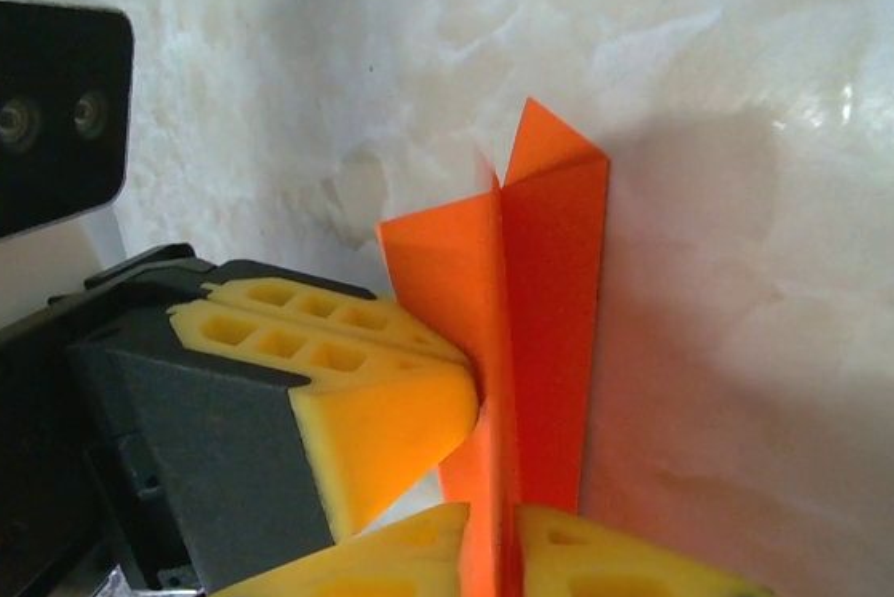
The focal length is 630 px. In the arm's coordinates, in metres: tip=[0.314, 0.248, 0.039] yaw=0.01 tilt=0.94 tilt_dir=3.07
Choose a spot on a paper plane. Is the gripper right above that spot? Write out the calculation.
Paper plane: pixel (546, 274)
Where the gripper would land: (624, 464)
Gap right in the image: about -0.021 m
Gap up in the image: about 0.030 m
Image right, in the arm's axes = (cos(yaw), sin(yaw)) = (cos(0.01), sin(0.01)) = (1.000, 0.010)
Image up, in the arm's axes = (-sin(yaw), cos(yaw)) = (-0.010, 1.000)
Move = gap right * image right + gap up * image up = -0.021 * (1.000, 0.010) + 0.030 * (-0.010, 1.000) = (-0.021, 0.030) m
Goal = tip + move = (0.314, 0.248) + (-0.021, 0.030) = (0.293, 0.278) m
Distance to move = sqrt((-0.021)^2 + 0.030^2) = 0.037 m
Lined up (within 0.02 m)? 0.037 >= 0.02, so no
